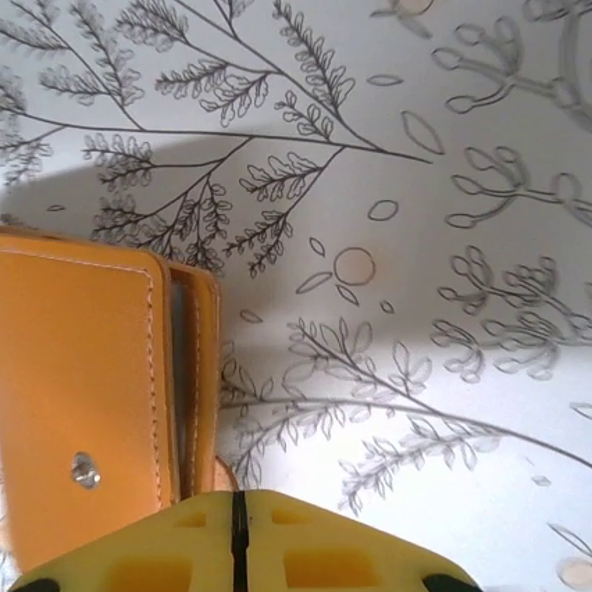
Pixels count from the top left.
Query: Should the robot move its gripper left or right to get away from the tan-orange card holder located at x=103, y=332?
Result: right
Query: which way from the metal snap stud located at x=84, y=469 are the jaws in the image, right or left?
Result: right
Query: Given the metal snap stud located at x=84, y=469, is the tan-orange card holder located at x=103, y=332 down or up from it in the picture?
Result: up
